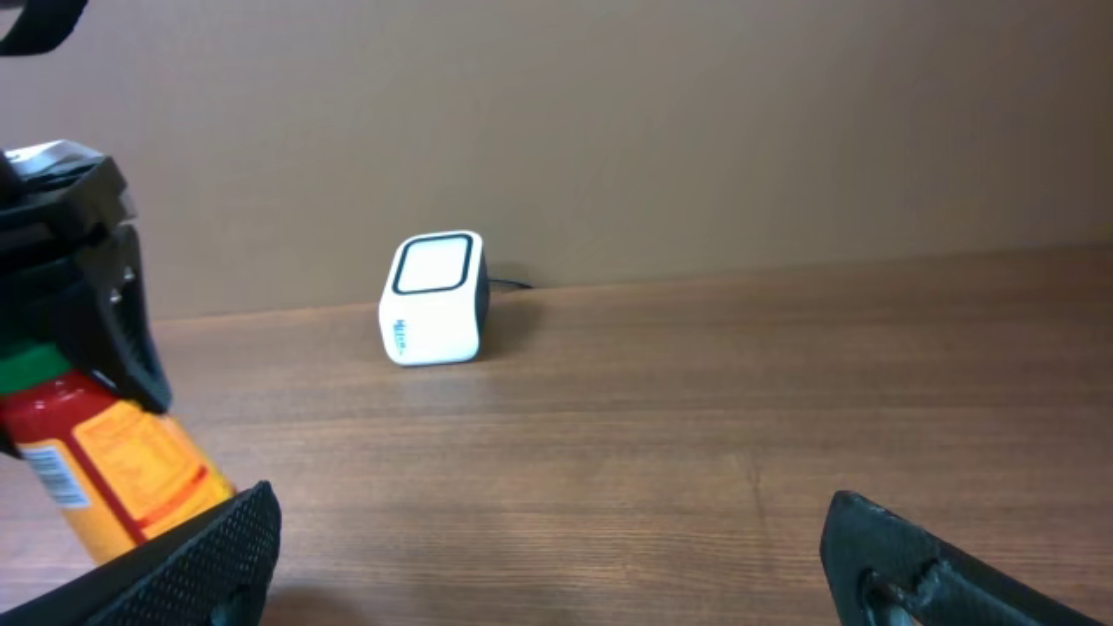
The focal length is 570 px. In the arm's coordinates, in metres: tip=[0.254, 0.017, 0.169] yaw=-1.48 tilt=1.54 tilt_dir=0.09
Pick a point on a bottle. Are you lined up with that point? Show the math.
Bottle: pixel (129, 477)
Going straight down, the gripper lands: below the image
Error right in the image ≈ -0.167 m
Error up in the image ≈ 0.091 m
Image right, in the arm's axes = (cos(yaw), sin(yaw)) = (cos(-1.48), sin(-1.48)) = (0.091, -0.996)
Image up, in the arm's axes = (-sin(yaw), cos(yaw)) = (0.996, 0.091)
Move = error right × image right + error up × image up = -0.167 × (0.091, -0.996) + 0.091 × (0.996, 0.091) = (0.075, 0.175) m
Target = tip + move = (0.254, 0.017) + (0.075, 0.175) = (0.329, 0.192) m
Length of the move = √(0.075² + 0.175²) = 0.190 m
Lined up (within 0.02 m)? 0.190 ≥ 0.02, so no
